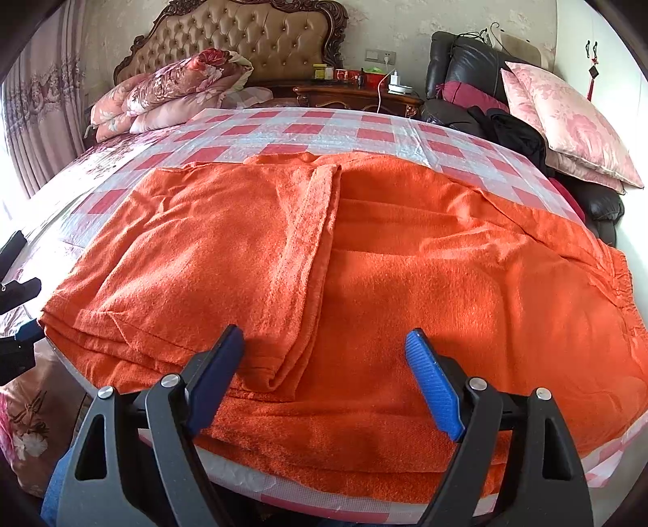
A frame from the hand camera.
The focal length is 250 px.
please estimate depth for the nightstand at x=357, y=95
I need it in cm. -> From the viewpoint of this photo, the nightstand at x=357, y=95 is 87.8 centimetres away.
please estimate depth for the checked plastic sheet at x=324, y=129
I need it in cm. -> From the viewpoint of this photo, the checked plastic sheet at x=324, y=129 is 34.6 centimetres away.
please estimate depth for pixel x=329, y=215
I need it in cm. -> From the viewpoint of this photo, pixel x=329, y=215 is 16.1 centimetres away.
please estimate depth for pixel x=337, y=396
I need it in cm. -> From the viewpoint of this photo, pixel x=337, y=396 is 9.5 centimetres away.
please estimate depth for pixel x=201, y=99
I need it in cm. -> From the viewpoint of this photo, pixel x=201, y=99 is 86.8 centimetres away.
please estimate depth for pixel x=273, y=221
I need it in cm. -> From the viewpoint of this photo, pixel x=273, y=221 is 16.5 centimetres away.
